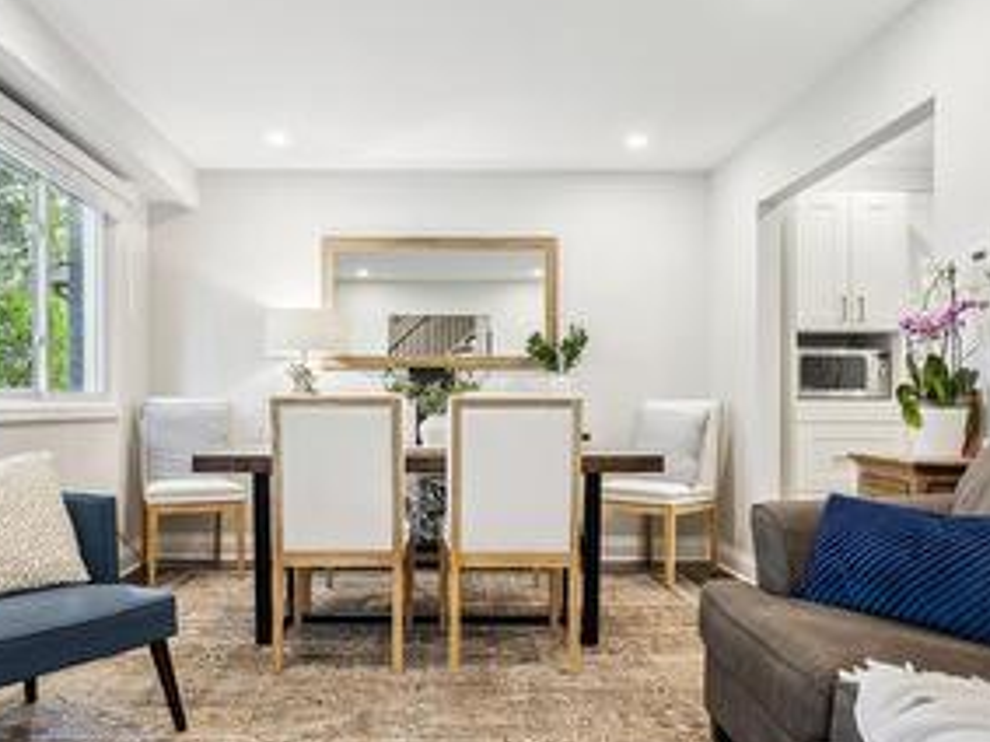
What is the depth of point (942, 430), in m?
2.928
